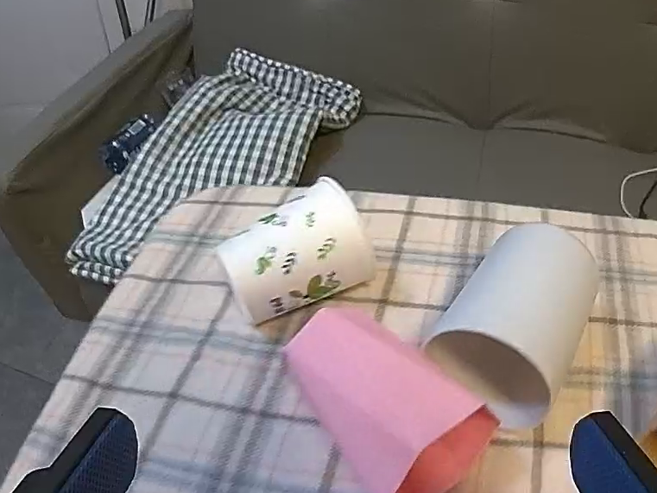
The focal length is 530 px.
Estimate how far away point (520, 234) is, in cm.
28.5
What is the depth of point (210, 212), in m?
0.419
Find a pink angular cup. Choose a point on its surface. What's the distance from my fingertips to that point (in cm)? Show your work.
Where the fingertips would meet: at (351, 402), depth ≈ 13.1 cm
Pink angular cup: at (407, 430), depth ≈ 20.3 cm
Ahead = object depth - fingertip depth = 20.3 - 13.1 = 7.2 cm
Right of the fingertips ≈ 2.2 cm
Down from the fingertips ≈ 3.1 cm
Straight-line distance = √(ahead² + right² + down²) = √(7.2² + 2.2² + 3.1²) = 8.1 cm
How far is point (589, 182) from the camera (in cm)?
77.8
